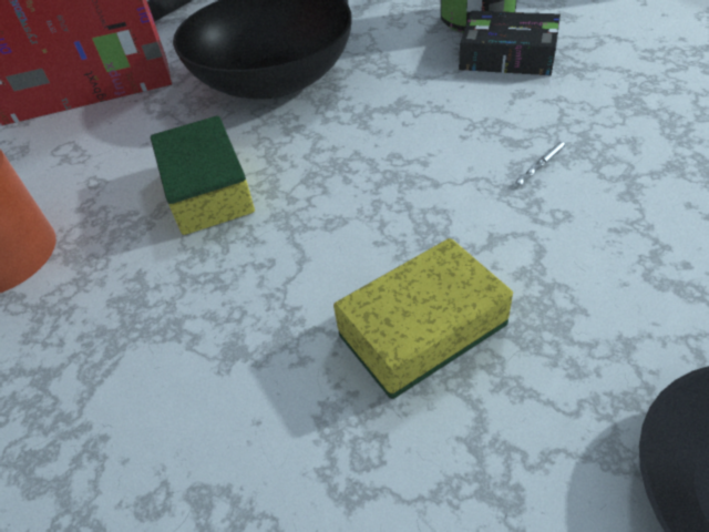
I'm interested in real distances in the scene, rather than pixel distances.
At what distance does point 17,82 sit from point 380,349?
493mm

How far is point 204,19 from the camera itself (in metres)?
0.63

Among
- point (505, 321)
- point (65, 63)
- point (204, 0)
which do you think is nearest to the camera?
point (505, 321)

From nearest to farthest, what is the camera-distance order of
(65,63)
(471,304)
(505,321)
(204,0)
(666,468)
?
(666,468), (471,304), (505,321), (65,63), (204,0)

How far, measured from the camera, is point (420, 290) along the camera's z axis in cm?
36.2

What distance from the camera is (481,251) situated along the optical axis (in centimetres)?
42.7

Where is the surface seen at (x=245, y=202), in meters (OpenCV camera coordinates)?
(-0.088, -0.051, 0.466)

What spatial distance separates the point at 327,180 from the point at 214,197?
3.96 inches

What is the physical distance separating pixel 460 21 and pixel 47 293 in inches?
19.63

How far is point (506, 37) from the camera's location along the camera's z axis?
1.894ft

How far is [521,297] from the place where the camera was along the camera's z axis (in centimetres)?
39.4

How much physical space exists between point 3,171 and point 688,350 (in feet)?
1.57

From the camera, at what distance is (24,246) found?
0.44 m

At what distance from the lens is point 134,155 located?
550 millimetres

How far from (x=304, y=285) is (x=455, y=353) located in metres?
0.12

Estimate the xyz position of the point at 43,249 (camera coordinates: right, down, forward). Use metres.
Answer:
(-0.246, -0.013, 0.458)

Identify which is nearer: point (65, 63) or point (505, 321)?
point (505, 321)

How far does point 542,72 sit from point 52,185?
48.2 cm

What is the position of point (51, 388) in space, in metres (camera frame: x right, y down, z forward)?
(-0.199, 0.080, 0.379)

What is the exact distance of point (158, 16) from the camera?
29.12 inches

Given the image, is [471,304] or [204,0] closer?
[471,304]

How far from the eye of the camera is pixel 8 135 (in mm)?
595
